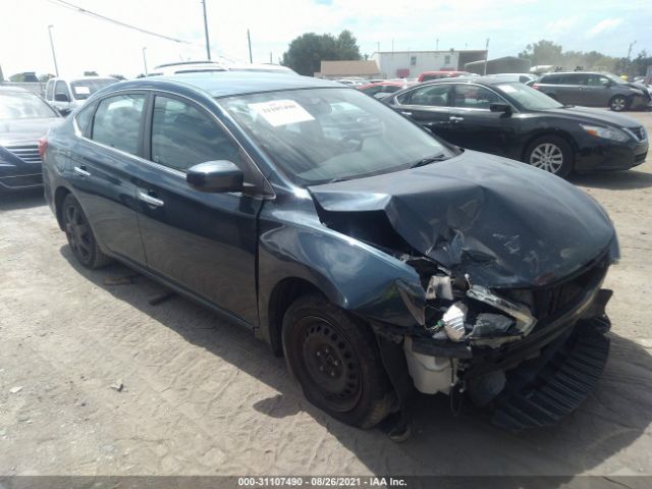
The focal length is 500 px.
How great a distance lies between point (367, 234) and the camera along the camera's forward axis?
240 cm

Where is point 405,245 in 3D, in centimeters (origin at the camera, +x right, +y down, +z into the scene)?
(38, 0, 238)

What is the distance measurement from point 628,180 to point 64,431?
7.83 metres

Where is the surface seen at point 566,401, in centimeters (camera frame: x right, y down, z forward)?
(116, 76, 239)

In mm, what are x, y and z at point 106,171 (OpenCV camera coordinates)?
(-1685, -559, 3812)

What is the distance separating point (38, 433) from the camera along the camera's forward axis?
2.65 meters

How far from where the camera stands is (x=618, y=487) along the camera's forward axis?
7.12ft

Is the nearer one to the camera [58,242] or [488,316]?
[488,316]

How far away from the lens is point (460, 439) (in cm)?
249

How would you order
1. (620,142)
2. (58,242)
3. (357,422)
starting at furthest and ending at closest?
(620,142)
(58,242)
(357,422)

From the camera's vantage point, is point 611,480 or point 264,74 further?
point 264,74

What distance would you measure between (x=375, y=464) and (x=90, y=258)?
3399 millimetres

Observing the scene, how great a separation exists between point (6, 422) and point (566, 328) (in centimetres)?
302

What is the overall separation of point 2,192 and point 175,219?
5.37 meters

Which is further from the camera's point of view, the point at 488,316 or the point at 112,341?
the point at 112,341

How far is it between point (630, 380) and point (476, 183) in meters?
1.46

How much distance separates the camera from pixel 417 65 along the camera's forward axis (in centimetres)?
7375

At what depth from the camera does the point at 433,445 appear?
8.04 feet

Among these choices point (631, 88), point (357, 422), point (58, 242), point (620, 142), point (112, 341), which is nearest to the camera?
point (357, 422)

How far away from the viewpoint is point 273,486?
2.27 metres

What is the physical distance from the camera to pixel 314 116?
317 centimetres

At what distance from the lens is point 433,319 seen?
6.96 ft

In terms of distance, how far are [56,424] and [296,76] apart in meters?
2.89
